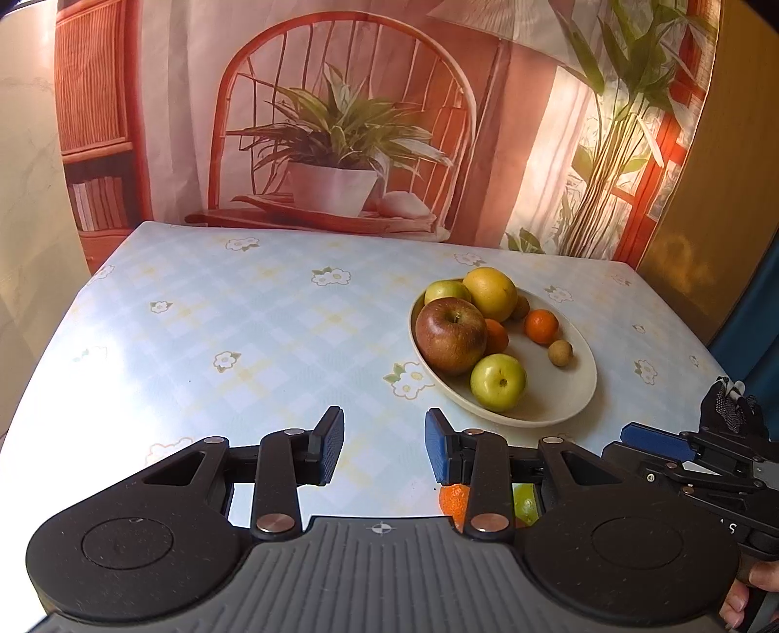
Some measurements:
[request] Is the red apple seen at 450,328 or the green apple seen at 499,379 the larger object in real life?
[reply] red apple
[request] Determine whether the cream plate seen at 555,394 must move left or right to become horizontally centred in the image.
[reply] left
[request] camera frame: the location of the cream plate seen at 555,394 relative to the green apple seen at 499,379, as left/right, up/down, forward/back distances? Give it in cm.
[reply] right by 6.9, then down by 2.2, then forward by 4.1
[request] The location of the red apple seen at 450,328: how do I move the green apple seen at 499,379 there, using the camera's left/right, up/down and forward/back? Give it in cm.
[reply] left by 3.4, then up by 3.7, then forward by 1.2
